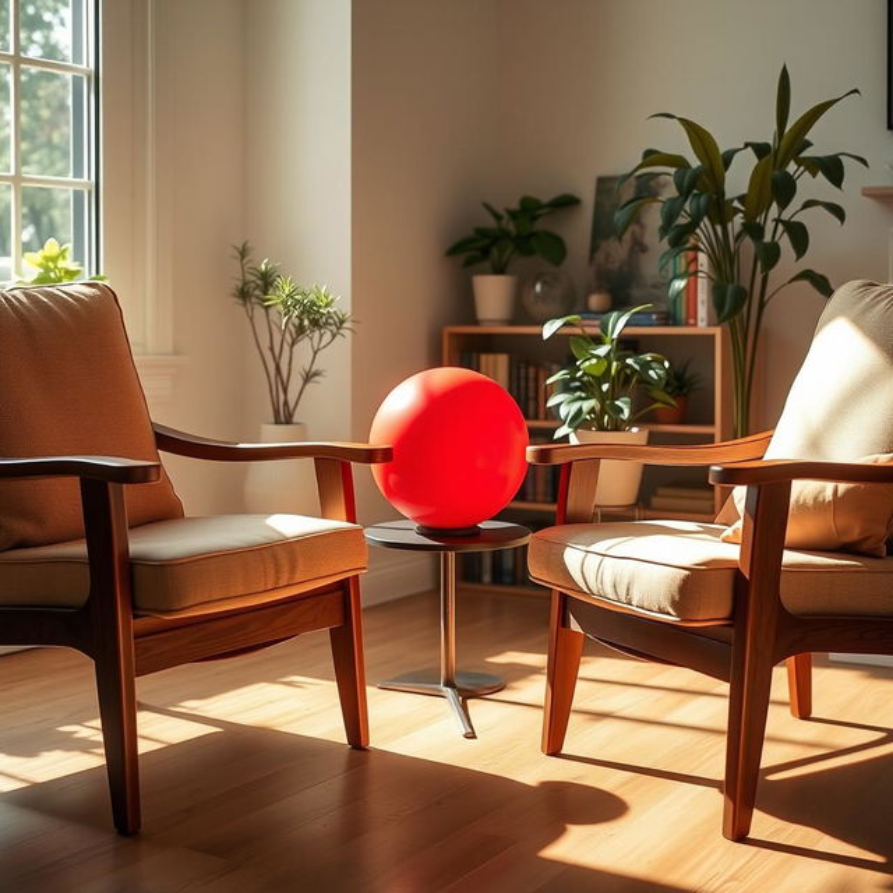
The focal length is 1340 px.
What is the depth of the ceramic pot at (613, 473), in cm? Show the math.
Edges: (608, 431), (608, 508)
Physical size ≈ 24.0 cm
Apparent size = 508 - 431 = 77 px
Distance from the camera = focal length × physical size / apparent size = 1340 × 24.0 / 77 = 417.7 cm
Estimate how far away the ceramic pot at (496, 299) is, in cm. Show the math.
Edges: (493, 274), (493, 324)
Physical size ≈ 17.5 cm
Apparent size = 324 - 274 = 50 px
Distance from the camera = focal length × physical size / apparent size = 1340 × 17.5 / 50 = 469.0 cm
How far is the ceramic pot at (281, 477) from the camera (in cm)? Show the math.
Edges: (281, 424), (281, 513)
Physical size ≈ 27.3 cm
Apparent size = 513 - 424 = 89 px
Distance from the camera = focal length × physical size / apparent size = 1340 × 27.3 / 89 = 411.0 cm
